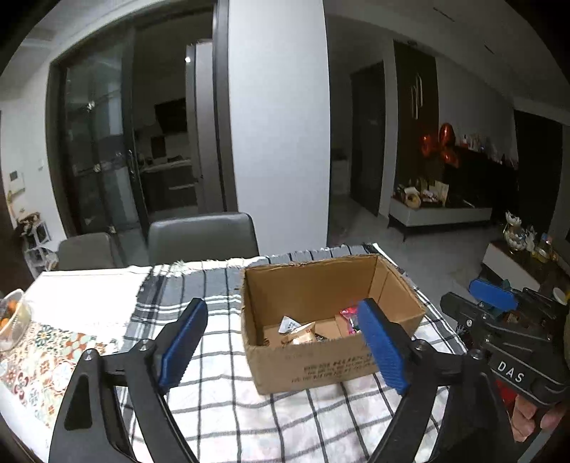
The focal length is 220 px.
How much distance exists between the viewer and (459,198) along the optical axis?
219.6 centimetres

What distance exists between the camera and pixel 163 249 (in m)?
0.65

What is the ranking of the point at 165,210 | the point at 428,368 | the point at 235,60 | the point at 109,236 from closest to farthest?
the point at 428,368
the point at 109,236
the point at 235,60
the point at 165,210

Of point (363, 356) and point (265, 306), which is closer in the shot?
point (363, 356)

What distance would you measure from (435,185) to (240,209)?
228.4 cm

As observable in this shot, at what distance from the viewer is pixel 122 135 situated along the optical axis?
3.507 feet

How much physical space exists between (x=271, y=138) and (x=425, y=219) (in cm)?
189.2

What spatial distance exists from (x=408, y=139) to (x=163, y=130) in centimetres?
350.7

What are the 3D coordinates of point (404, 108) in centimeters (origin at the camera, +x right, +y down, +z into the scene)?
(134.7, -146.8, 179.9)

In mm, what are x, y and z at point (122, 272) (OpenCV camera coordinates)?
(-523, 100, 575)

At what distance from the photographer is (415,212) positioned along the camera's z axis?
1.98 m

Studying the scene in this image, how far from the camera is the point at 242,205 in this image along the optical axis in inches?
53.72

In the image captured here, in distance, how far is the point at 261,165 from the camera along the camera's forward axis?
4.124 ft

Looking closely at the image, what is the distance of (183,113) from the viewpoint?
273.0 cm

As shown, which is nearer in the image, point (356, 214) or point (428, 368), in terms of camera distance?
point (428, 368)

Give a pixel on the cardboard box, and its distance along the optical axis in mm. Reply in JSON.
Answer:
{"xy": [331, 321], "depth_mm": 411}

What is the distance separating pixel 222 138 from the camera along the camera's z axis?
1146 millimetres

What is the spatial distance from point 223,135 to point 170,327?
1274 millimetres
